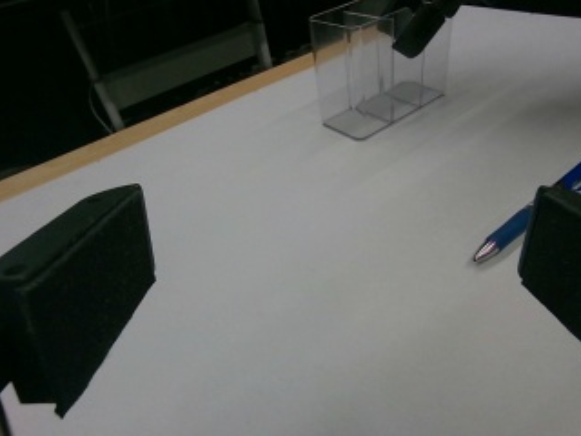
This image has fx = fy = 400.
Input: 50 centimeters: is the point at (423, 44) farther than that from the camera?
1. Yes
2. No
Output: 2.
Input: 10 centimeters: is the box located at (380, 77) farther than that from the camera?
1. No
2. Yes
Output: 2.
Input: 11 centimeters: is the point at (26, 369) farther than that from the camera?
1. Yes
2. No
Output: 2.
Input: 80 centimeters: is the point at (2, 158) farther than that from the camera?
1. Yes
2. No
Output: 1.
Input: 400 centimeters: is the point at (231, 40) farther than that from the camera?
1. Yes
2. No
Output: 2.
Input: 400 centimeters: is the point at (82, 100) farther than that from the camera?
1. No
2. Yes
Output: 1.
